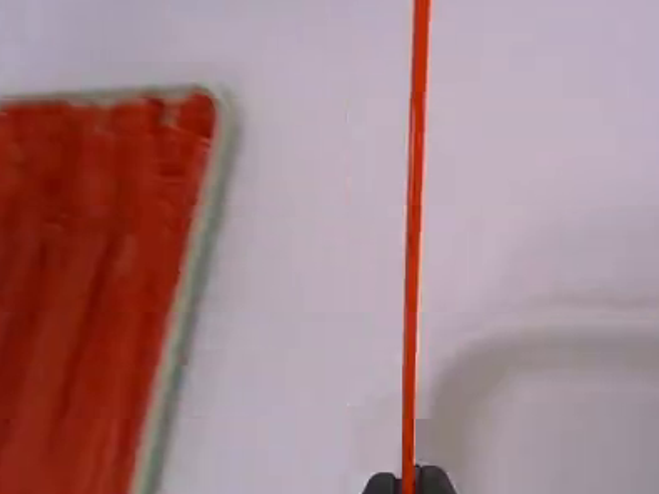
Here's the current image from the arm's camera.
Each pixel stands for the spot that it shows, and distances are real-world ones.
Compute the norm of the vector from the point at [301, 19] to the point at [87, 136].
Approx. 6.7 in.
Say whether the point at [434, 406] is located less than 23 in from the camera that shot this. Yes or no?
Yes.
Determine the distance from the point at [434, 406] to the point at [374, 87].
Approx. 7.3 in.
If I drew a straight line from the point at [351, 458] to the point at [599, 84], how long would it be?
Approx. 8.4 in.
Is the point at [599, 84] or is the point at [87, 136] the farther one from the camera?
The point at [87, 136].
